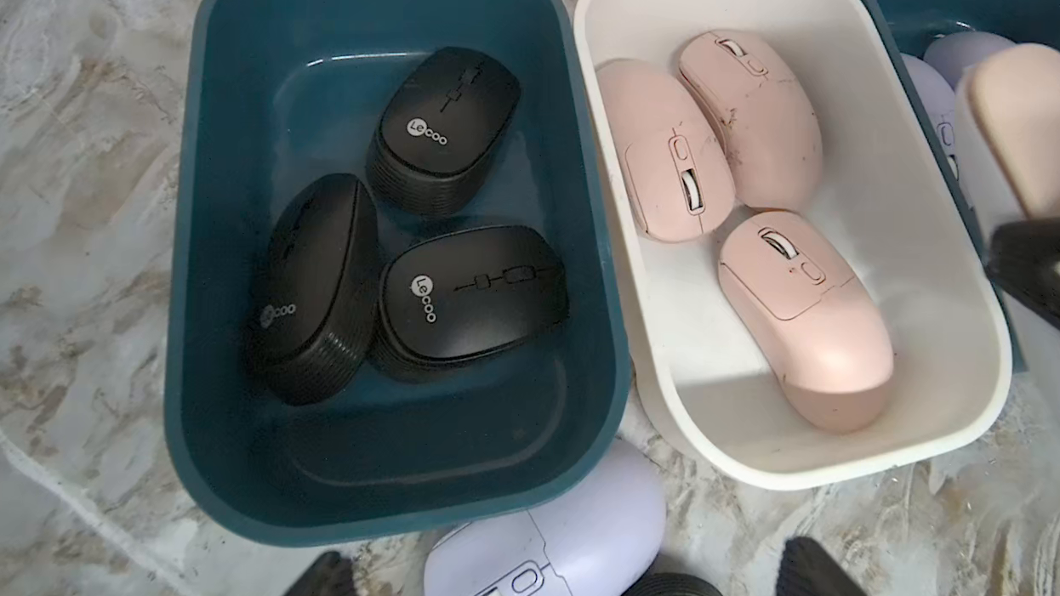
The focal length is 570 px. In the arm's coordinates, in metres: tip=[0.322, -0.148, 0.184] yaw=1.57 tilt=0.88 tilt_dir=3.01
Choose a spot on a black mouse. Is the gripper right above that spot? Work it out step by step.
Black mouse: pixel (444, 119)
Where the gripper would land: (502, 541)
Offset right in the picture ≈ -0.034 m
Offset up in the picture ≈ 0.175 m
Picture right, in the arm's axes = (cos(yaw), sin(yaw)) = (cos(1.57), sin(1.57)) = (0.001, 1.000)
Picture up, in the arm's axes = (-sin(yaw), cos(yaw)) = (-1.000, 0.001)
Move = offset right * picture right + offset up * picture up = -0.034 * (0.001, 1.000) + 0.175 * (-1.000, 0.001) = (-0.175, -0.034) m
New position = tip + move = (0.322, -0.148) + (-0.175, -0.034) = (0.147, -0.182) m
Distance to move = sqrt((-0.175)^2 + (-0.034)^2) = 0.178 m
Lined up (within 0.02 m)? 0.178 >= 0.02, so no
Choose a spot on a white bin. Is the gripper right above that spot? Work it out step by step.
White bin: pixel (716, 406)
Where the gripper would land: (502, 541)
Offset right in the picture ≈ 0.106 m
Offset up in the picture ≈ 0.054 m
Picture right, in the arm's axes = (cos(yaw), sin(yaw)) = (cos(1.57), sin(1.57)) = (0.001, 1.000)
Picture up, in the arm's axes = (-sin(yaw), cos(yaw)) = (-1.000, 0.001)
Move = offset right * picture right + offset up * picture up = 0.106 * (0.001, 1.000) + 0.054 * (-1.000, 0.001) = (-0.054, 0.106) m
New position = tip + move = (0.322, -0.148) + (-0.054, 0.106) = (0.268, -0.042) m
Distance to move = sqrt((-0.054)^2 + 0.106^2) = 0.119 m
Lined up (within 0.02 m)? 0.119 >= 0.02, so no
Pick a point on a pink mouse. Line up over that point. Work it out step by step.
Pink mouse: pixel (796, 292)
Where the gripper would land: (502, 541)
Offset right in the picture ≈ 0.137 m
Offset up in the picture ≈ 0.099 m
Picture right, in the arm's axes = (cos(yaw), sin(yaw)) = (cos(1.57), sin(1.57)) = (0.001, 1.000)
Picture up, in the arm's axes = (-sin(yaw), cos(yaw)) = (-1.000, 0.001)
Move = offset right * picture right + offset up * picture up = 0.137 * (0.001, 1.000) + 0.099 * (-1.000, 0.001) = (-0.099, 0.137) m
New position = tip + move = (0.322, -0.148) + (-0.099, 0.137) = (0.223, -0.011) m
Distance to move = sqrt((-0.099)^2 + 0.137^2) = 0.169 m
Lined up before moving (within 0.02 m)? 0.169 >= 0.02, so no
